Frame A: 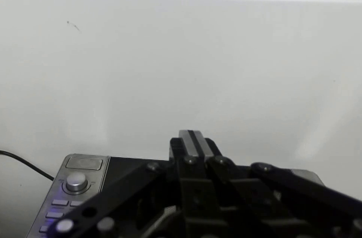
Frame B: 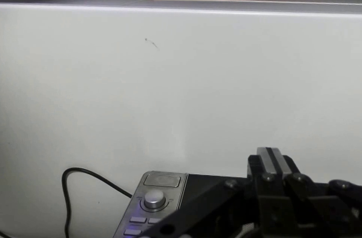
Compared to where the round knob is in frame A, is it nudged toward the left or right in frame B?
Right
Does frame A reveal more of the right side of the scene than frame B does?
Yes
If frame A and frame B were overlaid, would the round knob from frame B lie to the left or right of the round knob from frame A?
Right
